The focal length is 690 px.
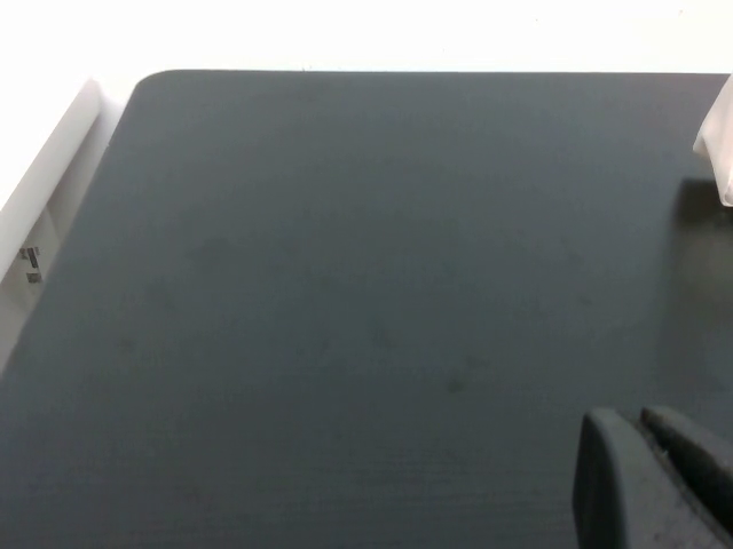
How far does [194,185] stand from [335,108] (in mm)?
138

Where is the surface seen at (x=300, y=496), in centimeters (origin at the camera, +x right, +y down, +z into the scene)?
(-2.4, 8.5, 27.5)

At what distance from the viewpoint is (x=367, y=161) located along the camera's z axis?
0.47 metres

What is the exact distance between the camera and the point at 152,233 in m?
0.40

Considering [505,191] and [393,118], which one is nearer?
[505,191]

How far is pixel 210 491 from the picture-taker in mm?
277

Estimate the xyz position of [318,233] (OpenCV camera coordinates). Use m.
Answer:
(-0.025, -0.029, 0.405)

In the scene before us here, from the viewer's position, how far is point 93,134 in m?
0.60

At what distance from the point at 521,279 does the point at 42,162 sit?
34.1 centimetres

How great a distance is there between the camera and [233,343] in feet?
1.11

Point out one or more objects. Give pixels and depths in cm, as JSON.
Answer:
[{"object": "pencil case", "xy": [717, 142], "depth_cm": 43.6}]

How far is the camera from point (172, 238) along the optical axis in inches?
15.75

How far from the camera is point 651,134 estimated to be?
49.3 cm

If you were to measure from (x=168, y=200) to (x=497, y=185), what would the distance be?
0.679 feet

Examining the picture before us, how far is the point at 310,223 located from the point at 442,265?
0.279 feet

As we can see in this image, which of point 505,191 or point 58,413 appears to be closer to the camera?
point 58,413

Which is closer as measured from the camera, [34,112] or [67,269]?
[67,269]

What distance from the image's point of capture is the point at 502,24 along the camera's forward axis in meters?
0.57
